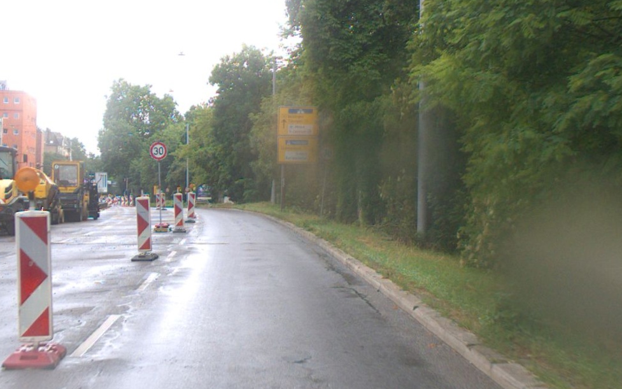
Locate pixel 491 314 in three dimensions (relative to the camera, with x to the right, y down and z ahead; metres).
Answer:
(1.72, 1.09, 9.91)

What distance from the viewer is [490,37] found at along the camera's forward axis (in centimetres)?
1202

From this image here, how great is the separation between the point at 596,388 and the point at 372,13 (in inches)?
1572

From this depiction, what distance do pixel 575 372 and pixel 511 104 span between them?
631 cm

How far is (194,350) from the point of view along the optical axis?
30.6 ft

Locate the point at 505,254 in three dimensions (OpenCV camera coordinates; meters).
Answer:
(3.88, 1.13, 20.63)

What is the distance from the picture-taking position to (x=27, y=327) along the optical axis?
8858 millimetres

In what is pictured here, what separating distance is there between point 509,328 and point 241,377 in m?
2.95

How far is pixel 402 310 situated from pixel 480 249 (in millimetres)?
8804

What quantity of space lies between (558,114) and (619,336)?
2.46 metres

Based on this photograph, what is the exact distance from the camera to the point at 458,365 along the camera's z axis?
8.78 meters

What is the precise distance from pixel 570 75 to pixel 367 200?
84.0 feet

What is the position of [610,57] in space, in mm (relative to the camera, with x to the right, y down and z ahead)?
(3440, -1503, 11960)

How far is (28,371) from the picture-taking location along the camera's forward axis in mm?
8417

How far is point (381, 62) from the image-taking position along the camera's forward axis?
48.0 metres

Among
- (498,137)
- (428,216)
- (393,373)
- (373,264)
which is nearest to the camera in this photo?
(393,373)

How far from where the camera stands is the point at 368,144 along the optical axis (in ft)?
119

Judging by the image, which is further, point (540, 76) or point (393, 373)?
point (540, 76)

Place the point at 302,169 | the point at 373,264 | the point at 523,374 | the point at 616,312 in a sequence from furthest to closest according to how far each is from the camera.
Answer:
the point at 302,169 > the point at 373,264 > the point at 616,312 > the point at 523,374

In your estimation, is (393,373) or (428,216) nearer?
(393,373)

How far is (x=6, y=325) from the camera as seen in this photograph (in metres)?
10.9

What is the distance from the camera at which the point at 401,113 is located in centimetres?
3457
